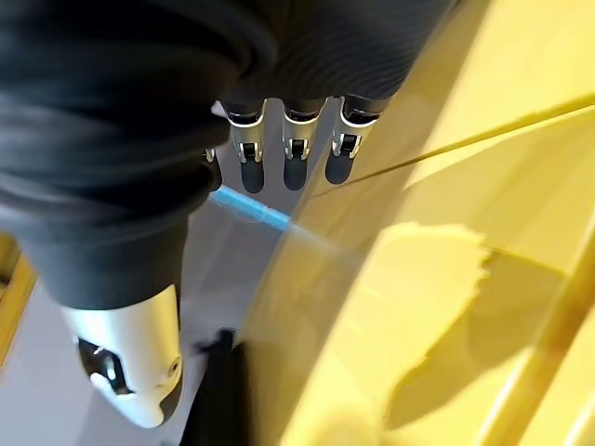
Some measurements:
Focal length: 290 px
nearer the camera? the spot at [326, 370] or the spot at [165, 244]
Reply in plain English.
It looks like the spot at [165, 244] is nearer.
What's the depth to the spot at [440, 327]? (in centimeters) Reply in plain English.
I'd estimate 11.7cm.
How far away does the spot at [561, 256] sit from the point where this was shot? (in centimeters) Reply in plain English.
8.6cm or so.
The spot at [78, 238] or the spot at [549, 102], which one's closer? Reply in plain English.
Looks like the spot at [78, 238].
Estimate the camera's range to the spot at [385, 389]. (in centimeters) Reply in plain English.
Close to 13.0cm.
